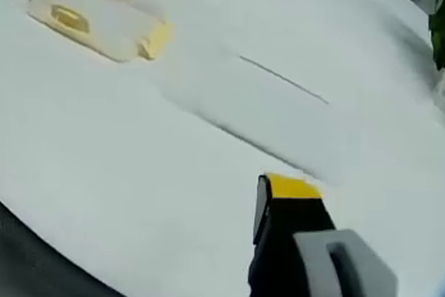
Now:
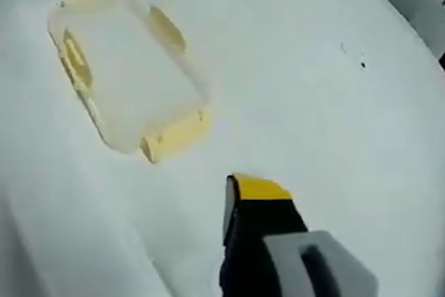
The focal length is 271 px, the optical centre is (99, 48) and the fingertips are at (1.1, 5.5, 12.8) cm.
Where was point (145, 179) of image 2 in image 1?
[152, 71]
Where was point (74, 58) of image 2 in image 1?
[69, 17]
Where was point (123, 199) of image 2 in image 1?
[148, 85]
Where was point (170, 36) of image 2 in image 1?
out of view
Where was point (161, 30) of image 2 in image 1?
out of view
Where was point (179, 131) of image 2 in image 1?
[157, 35]
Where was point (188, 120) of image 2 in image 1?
[157, 28]
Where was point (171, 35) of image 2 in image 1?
out of view
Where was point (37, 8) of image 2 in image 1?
[11, 6]
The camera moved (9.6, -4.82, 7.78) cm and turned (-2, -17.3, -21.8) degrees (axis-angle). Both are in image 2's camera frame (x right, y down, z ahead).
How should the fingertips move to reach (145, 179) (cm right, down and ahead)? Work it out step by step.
Match in image 1: (152, 71)
Lens distortion: noticeable, but triangulation still works here
Corrected for the turn = (152, 71) rotated by (2, 17.3, 21.8) degrees = (230, 100)
Disparity in x = 230 − 145 = 85 px
Pixels from centre = 230 − 99 = 131 px
Depth = (focal length × move right − pixels from centre × move ahead) ÷ disparity = (271 × 9.6 − 131 × 7.78) ÷ 85 = (2601.6 − 1019.18) ÷ 85 = 1582.42 ÷ 85 = 18.6 cm
Right of the camera ≈ 3.4 cm
Down from the camera ≈ 9.9 cm
Offset = (right, down, depth) − fingertips = (3.4, 9.9, 18.6) − (1.1, 5.5, 12.8) = (2.3, 4.4, 5.8) cm
Between the fingers? no
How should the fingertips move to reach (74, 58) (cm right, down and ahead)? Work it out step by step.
Match in image 1: (69, 17)
Lens distortion: small
Corrected for the turn = (69, 17) rotated by (2, 17.3, 21.8) degrees = (166, 13)
Disparity in x = 166 − 74 = 92 px
Pixels from centre = 166 − 99 = 67 px
Depth = (focal length × move right − pixels from centre × move ahead) ÷ disparity = (271 × 9.6 − 67 × 7.78) ÷ 92 = (2601.6 − 521.26) ÷ 92 = 2080.34 ÷ 92 = 22.6 cm
Right of the camera = (x − centre x) × depth ÷ focal length = (74 − 99) × 22.6 ÷ 271 = -2.1 cm
Down from the camera = (y − centre y) × depth ÷ focal length = (58 − 48) × 22.6 ÷ 271 = 0.8 cm
Offset = (right, down, depth) − fingertips = (-2.1, 0.8, 22.6) − (1.1, 5.5, 12.8) = (-3.2, -4.7, 9.8) cm
Between the fingers? no
